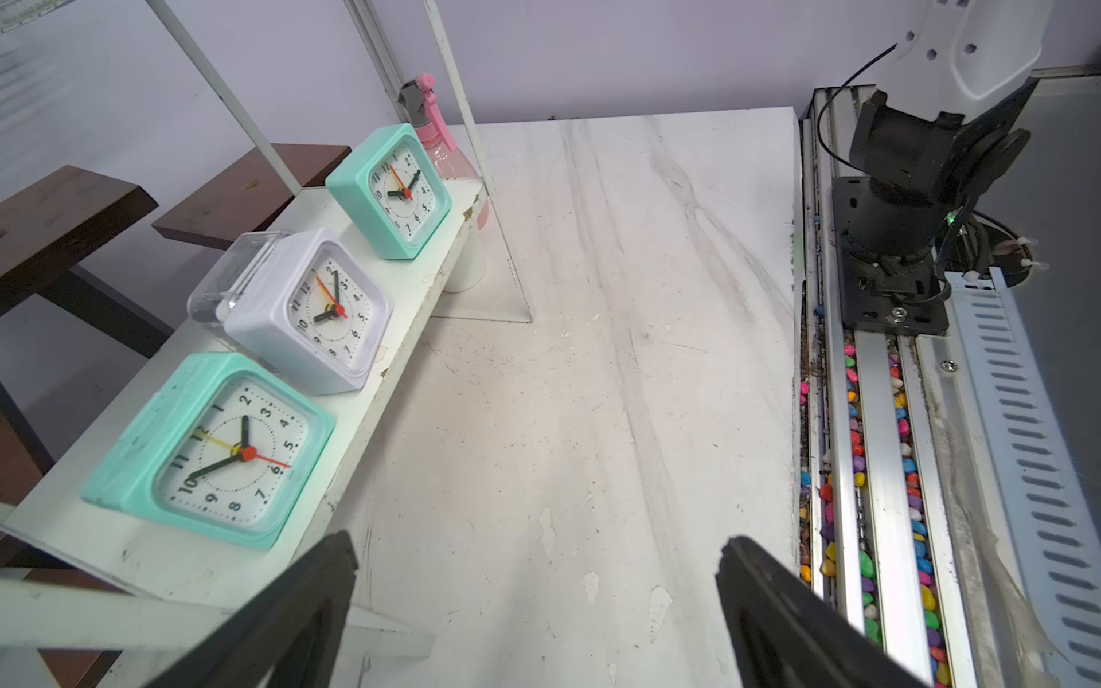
Would you mind estimating how wide the mint-green square clock at column 384, row 184 is? A rough figure will do. Reply in plain English.
Answer:
The mint-green square clock at column 384, row 184 has a width of 7 cm.
